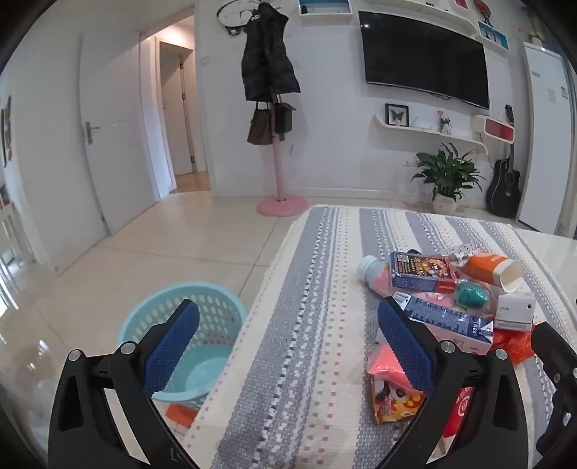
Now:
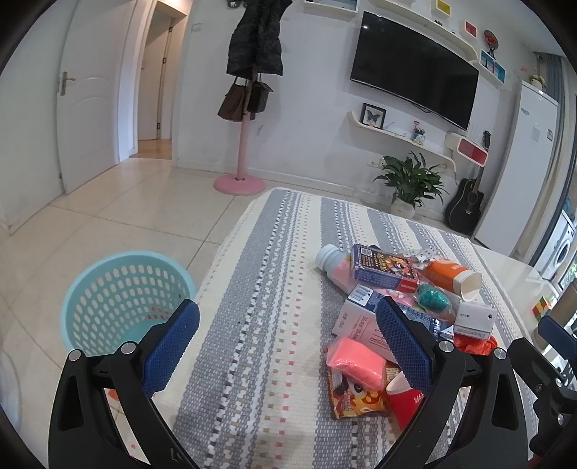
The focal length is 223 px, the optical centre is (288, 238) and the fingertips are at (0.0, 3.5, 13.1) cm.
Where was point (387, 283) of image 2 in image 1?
[425, 286]
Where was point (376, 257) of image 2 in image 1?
[413, 262]
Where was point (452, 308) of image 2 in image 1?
[490, 303]
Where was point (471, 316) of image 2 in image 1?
[511, 309]
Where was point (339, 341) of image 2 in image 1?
[380, 348]
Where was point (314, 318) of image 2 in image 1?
[358, 328]
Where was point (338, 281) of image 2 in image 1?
[380, 290]
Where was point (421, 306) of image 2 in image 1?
[461, 305]
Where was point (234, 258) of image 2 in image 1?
[279, 280]
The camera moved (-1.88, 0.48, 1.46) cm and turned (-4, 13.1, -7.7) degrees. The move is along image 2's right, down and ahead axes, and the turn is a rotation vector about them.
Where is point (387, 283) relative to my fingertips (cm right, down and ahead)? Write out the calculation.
In image 1: (425, 286)
Lens distortion: too large to triangulate
Depth by eye: about 25.3 cm
Right of the camera: about 12.3 cm
Down from the camera: about 5.5 cm
Offset = (right, down, depth) - fingertips = (12.3, 5.5, 25.3) - (0.0, 3.5, 13.1) = (12.3, 2.0, 12.2) cm
If I closed now, would that point be between the fingertips? no
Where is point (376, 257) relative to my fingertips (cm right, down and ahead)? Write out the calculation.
In image 1: (413, 262)
Lens distortion: too large to triangulate
Depth by eye: about 27.6 cm
Right of the camera: about 11.6 cm
Down from the camera: about 2.5 cm
Offset = (right, down, depth) - fingertips = (11.6, 2.5, 27.6) - (0.0, 3.5, 13.1) = (11.6, -1.0, 14.5) cm
If I closed now, would that point be between the fingertips? no
